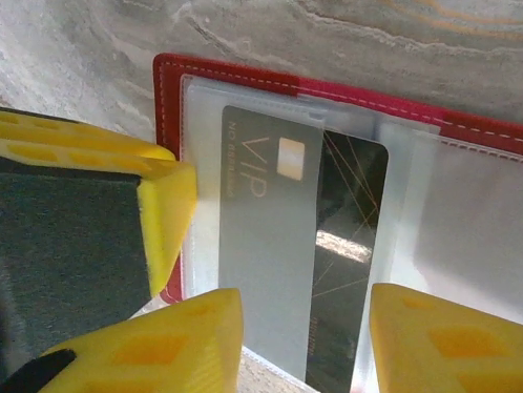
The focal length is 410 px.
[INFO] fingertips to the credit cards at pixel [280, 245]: 0.04 m.
